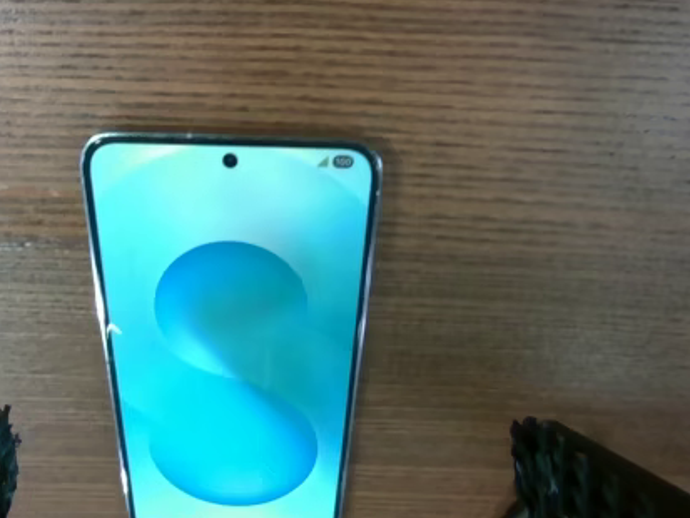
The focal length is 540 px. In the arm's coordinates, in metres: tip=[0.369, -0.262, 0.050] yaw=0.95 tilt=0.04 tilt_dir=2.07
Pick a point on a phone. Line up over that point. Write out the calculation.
Phone: at (233, 218)
Going straight down, the gripper lands at: (269, 300)
Offset right in the image ≈ -0.009 m
Offset up in the image ≈ 0.023 m
Image right, in the arm's axes = (cos(yaw), sin(yaw)) = (cos(0.95), sin(0.95)) = (0.582, 0.813)
Image up, in the arm's axes = (-sin(yaw), cos(yaw)) = (-0.813, 0.582)
Move = offset right * image right + offset up * image up = -0.009 * (0.582, 0.813) + 0.023 * (-0.813, 0.582) = (-0.024, 0.006) m
Goal = tip + move = (0.369, -0.262) + (-0.024, 0.006) = (0.345, -0.256) m
Length of the move = sqrt((-0.024)^2 + 0.006^2) = 0.025 m
Lined up already (within 0.02 m)? 0.025 >= 0.02, so no
